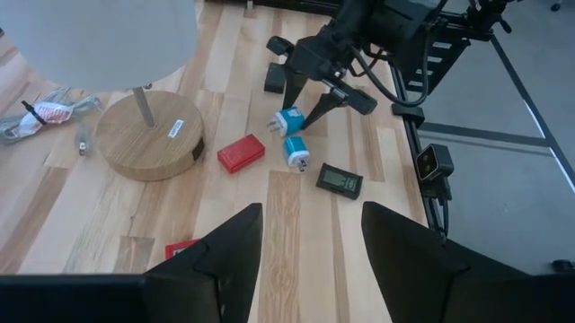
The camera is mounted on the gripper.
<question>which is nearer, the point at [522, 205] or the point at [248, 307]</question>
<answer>The point at [248, 307].</answer>
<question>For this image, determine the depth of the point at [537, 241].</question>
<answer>About 140.7cm.</answer>
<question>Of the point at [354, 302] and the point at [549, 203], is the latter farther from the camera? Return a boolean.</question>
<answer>True</answer>
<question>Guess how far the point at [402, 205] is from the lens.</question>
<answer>About 43.2cm.</answer>
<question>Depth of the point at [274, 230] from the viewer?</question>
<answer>About 38.4cm.</answer>
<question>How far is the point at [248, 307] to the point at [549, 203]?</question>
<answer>About 205.4cm.</answer>
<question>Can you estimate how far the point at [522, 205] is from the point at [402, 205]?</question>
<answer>About 153.3cm.</answer>
